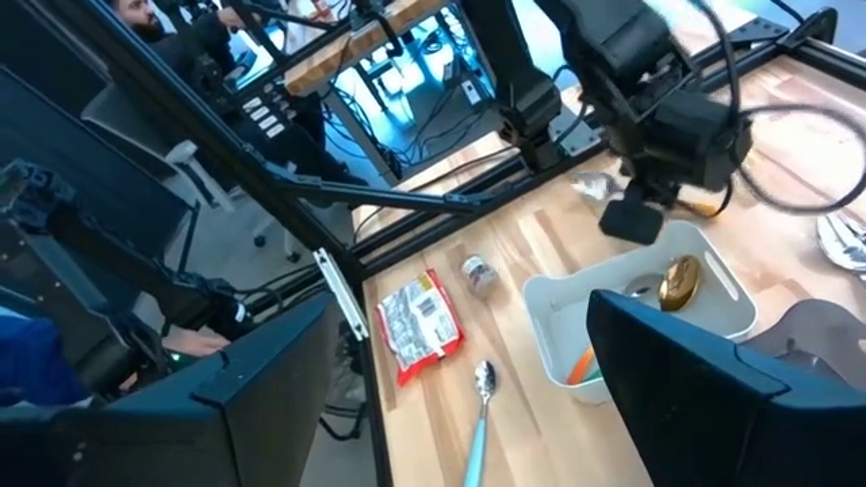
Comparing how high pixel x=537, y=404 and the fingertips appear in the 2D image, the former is lower.
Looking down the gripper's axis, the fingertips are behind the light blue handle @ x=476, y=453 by 28cm.
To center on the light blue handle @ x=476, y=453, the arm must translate right.
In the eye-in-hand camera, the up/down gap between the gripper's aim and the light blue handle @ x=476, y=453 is 34cm down.
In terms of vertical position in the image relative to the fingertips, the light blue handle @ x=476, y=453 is further down.
